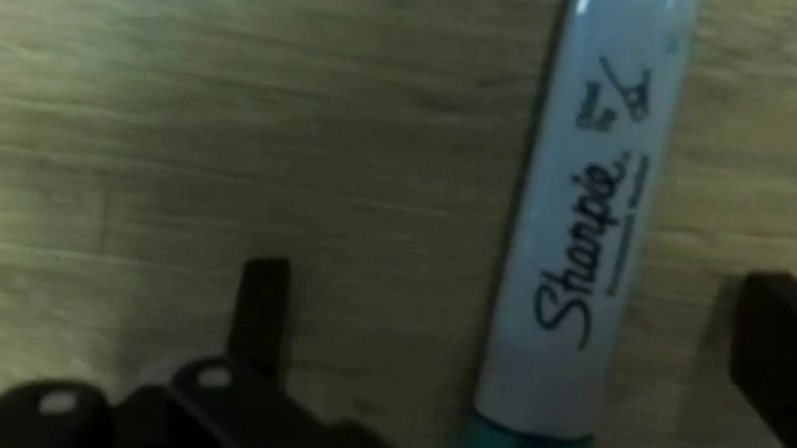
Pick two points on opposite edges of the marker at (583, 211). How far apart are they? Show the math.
Physical size ≈ 2.2 cm
Edge pixels: (521, 196), (648, 227)
Size in the image = √((648 - 521)² + (227 - 196)²) = 131 px
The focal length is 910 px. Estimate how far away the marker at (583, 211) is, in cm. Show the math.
Depth = focal length · physical size / size in the image = 910 · 2.2 / 131 = 15.3 cm
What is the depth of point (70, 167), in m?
0.157
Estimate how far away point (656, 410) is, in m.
0.176
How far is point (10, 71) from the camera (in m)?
0.152
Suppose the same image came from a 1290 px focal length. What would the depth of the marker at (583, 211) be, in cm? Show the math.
Depth = focal length · physical size / size in the image = 1290 · 2.2 / 131 = 21.7 cm
